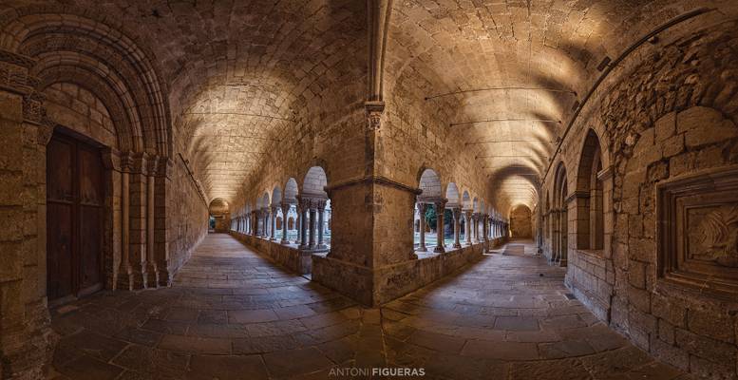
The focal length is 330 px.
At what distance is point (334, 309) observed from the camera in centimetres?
427

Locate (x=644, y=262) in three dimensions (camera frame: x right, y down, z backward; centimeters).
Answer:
(274, 72, -323)

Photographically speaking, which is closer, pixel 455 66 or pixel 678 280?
pixel 678 280

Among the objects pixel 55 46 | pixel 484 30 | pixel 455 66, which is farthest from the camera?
pixel 455 66

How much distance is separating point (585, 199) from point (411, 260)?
10.7 ft

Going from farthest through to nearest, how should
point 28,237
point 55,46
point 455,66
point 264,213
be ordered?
point 264,213 > point 455,66 > point 55,46 > point 28,237

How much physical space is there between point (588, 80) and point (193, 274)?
7.66 meters

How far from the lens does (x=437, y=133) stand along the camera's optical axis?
284 inches

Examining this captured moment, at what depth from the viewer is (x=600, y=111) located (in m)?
4.39

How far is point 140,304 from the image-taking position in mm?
4027

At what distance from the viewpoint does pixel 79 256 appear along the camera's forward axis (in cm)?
416

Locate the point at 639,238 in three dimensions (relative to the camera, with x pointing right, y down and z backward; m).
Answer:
(2.76, 0.50, -3.32)

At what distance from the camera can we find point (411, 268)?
5.49 metres

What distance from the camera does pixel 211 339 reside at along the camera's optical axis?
3035 millimetres

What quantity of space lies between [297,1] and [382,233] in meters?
3.26

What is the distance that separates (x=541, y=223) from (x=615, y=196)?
1144 cm

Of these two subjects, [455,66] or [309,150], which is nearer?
[455,66]

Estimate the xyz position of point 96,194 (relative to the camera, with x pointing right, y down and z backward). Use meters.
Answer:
(-3.83, 0.06, -4.57)

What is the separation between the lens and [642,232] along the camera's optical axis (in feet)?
10.8

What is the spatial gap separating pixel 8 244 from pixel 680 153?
17.5ft

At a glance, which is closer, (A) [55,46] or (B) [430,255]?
(A) [55,46]

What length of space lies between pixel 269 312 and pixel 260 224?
10869 mm

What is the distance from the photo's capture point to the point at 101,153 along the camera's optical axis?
4676 mm
